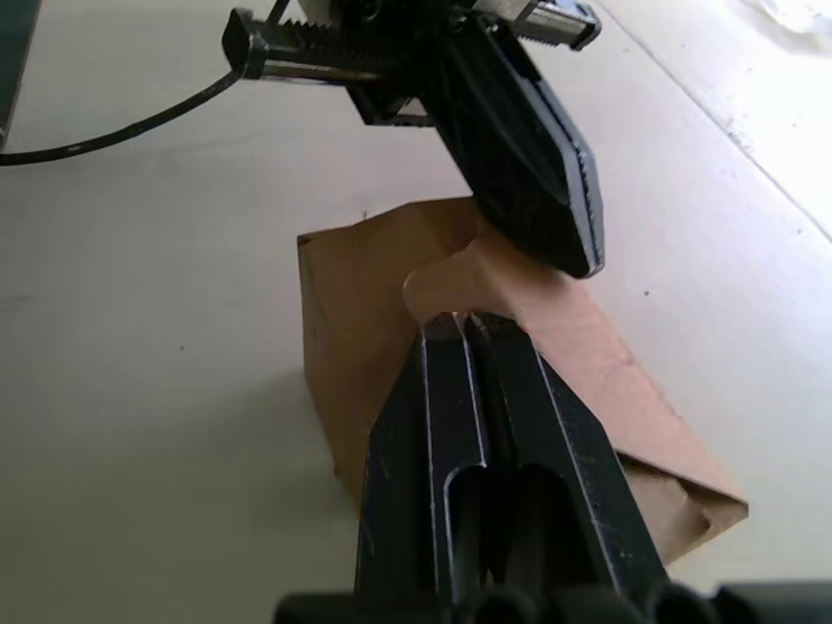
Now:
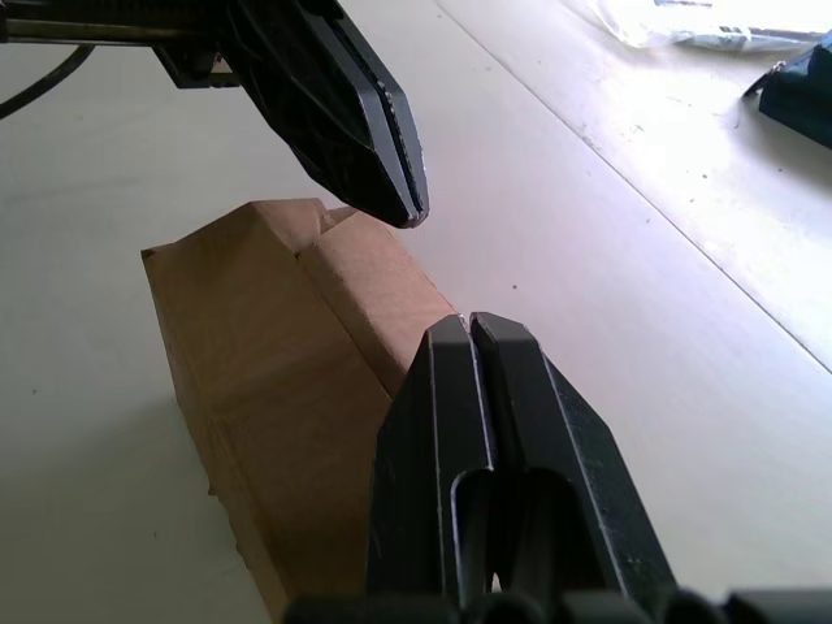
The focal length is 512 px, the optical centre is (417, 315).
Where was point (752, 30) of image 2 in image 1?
out of view
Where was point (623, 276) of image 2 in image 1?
[766, 291]
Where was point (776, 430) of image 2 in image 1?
out of view
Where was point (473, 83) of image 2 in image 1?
[608, 67]
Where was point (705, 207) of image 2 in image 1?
out of view
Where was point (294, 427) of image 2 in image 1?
hidden
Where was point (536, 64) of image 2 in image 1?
[677, 48]
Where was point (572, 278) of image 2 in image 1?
[709, 289]
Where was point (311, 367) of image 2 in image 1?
hidden
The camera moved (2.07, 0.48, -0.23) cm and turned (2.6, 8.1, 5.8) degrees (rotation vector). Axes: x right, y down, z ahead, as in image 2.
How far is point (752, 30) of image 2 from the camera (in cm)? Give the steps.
In image 1: out of view, so can't triangulate
Depth ~ 42.2 cm
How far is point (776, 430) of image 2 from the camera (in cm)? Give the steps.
In image 1: out of view, so can't triangulate
Depth ~ 20.4 cm
